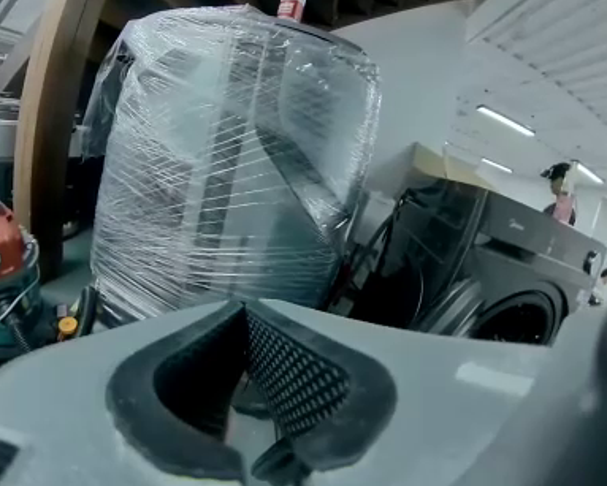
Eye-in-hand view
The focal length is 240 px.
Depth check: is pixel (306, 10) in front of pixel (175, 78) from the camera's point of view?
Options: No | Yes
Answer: No
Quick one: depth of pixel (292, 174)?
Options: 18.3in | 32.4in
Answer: 18.3in
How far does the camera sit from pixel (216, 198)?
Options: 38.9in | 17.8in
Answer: 17.8in
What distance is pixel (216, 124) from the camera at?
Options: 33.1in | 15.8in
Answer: 15.8in
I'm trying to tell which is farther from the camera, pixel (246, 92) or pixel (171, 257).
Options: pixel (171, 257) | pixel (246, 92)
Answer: pixel (171, 257)
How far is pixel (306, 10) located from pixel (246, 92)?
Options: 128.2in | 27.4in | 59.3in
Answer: 59.3in
